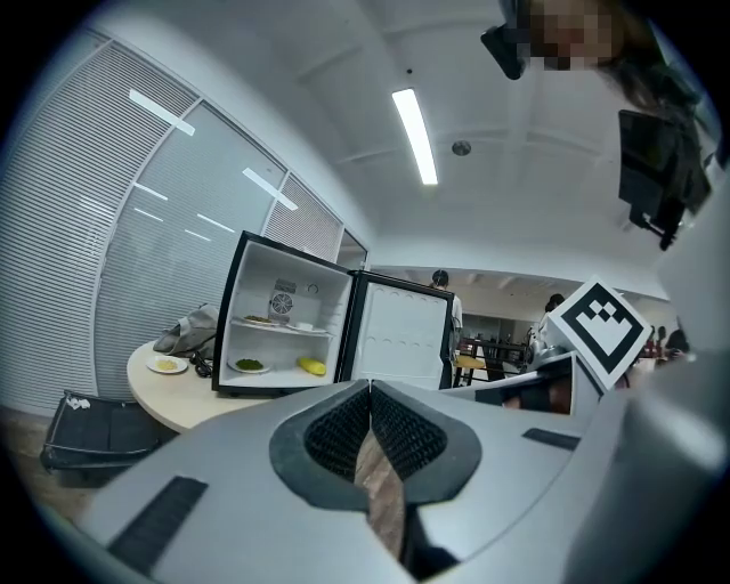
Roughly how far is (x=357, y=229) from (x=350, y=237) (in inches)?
7.06

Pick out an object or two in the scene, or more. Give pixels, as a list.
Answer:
- plate [167,366]

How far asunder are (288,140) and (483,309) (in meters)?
4.457

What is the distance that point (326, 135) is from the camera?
5.788 feet

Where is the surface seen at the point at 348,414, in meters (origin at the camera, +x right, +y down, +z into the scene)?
(-0.010, 0.066, 0.082)

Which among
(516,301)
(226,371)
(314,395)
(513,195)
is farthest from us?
(516,301)

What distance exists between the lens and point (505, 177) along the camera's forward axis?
1.732 metres

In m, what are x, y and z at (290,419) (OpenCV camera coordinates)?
(-0.033, 0.055, 0.061)

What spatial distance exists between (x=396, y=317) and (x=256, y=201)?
1.620 m

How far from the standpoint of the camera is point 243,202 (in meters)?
1.212

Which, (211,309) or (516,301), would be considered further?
(516,301)

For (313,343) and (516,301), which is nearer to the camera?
(313,343)

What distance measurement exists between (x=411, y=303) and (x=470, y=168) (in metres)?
2.429

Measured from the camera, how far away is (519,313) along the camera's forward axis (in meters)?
2.999

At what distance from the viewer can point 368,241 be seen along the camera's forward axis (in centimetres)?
315.2

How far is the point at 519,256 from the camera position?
2028mm

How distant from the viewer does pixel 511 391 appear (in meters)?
0.085

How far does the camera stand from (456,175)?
200.4cm
